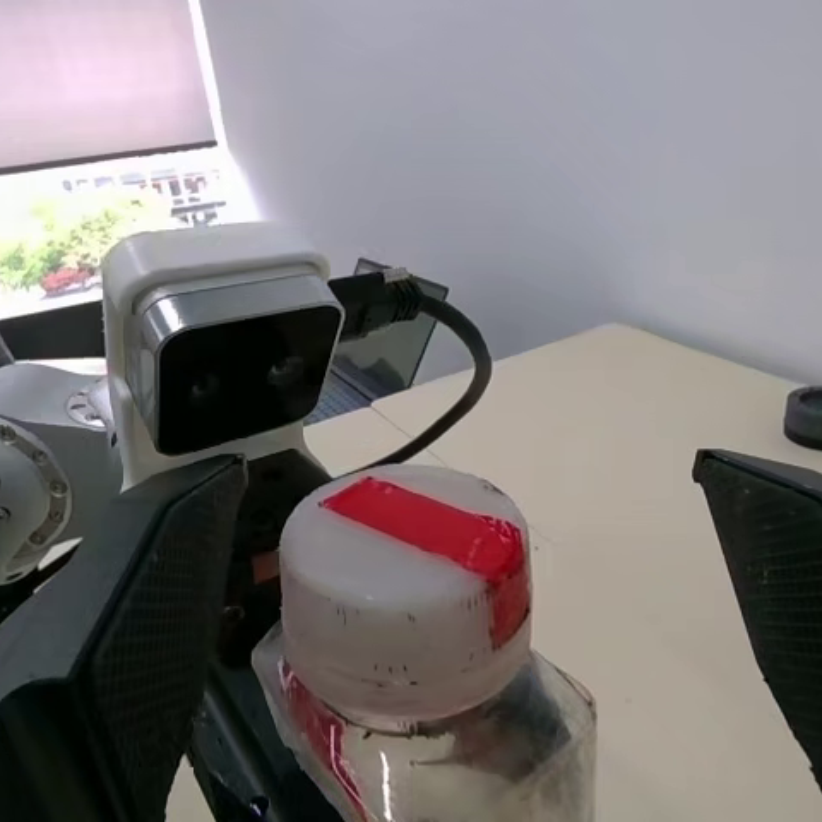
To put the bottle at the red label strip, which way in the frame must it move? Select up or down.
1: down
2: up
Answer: 2
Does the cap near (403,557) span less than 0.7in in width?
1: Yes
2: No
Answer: 2
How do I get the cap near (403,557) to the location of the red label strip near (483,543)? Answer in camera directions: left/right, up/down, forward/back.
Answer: 0.4in right; 0.1in up; 0.0in forward
